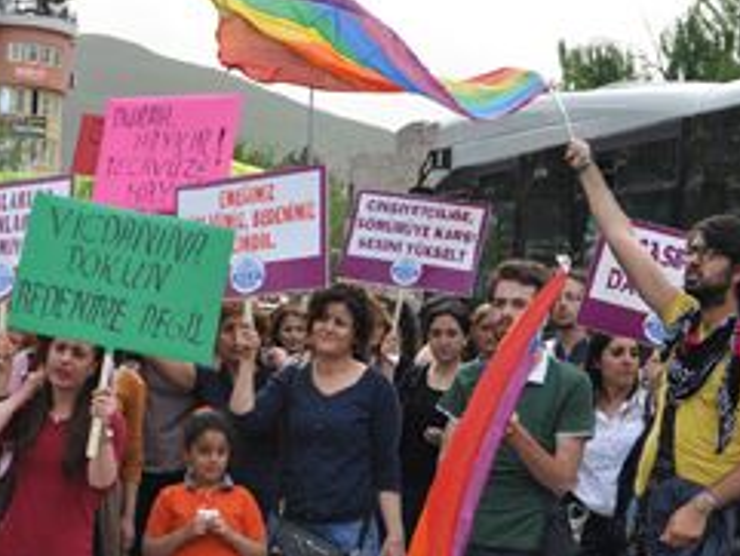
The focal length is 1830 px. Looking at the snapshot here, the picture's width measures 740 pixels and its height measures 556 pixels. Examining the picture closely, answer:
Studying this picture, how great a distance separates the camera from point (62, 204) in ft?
20.7

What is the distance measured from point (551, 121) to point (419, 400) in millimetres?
6374

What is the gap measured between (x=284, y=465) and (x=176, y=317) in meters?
0.69

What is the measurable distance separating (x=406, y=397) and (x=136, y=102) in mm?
2223

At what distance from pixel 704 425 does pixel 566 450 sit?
54 cm

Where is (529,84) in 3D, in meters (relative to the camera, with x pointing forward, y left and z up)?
(7.98, -0.68, 0.83)

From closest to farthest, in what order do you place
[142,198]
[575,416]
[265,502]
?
[575,416], [265,502], [142,198]

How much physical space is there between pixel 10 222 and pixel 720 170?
4.24 m

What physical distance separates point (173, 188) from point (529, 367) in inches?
159

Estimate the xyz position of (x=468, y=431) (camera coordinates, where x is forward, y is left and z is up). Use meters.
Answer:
(5.47, -0.29, -0.46)

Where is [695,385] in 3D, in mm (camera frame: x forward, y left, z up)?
(5600, -978, -327)

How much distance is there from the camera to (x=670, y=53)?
128 ft

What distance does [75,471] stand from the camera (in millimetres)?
5976

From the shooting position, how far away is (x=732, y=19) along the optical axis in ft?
126

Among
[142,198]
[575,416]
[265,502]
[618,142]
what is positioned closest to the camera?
[575,416]

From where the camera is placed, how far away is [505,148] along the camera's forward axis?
48.5 ft

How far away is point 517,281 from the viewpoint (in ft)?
21.3

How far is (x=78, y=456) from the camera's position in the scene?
19.6 feet

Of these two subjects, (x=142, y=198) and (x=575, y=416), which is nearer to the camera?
(x=575, y=416)

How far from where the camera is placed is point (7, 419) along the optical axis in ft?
19.7

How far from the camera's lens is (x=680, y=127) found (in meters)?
11.5

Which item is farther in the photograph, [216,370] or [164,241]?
[216,370]

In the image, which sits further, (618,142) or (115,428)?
(618,142)
